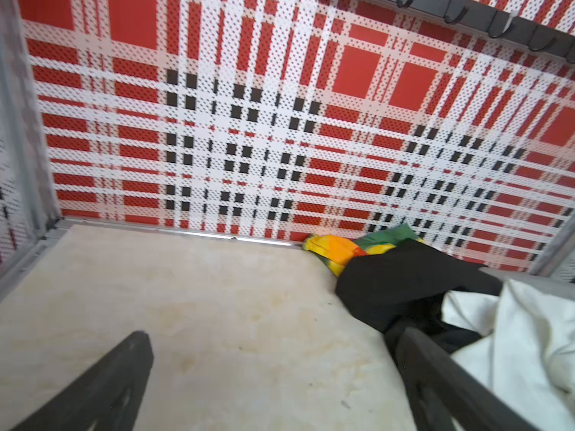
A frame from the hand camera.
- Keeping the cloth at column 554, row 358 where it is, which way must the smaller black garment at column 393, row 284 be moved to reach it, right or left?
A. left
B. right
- B
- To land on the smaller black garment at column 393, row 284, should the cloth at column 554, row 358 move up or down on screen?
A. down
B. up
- B
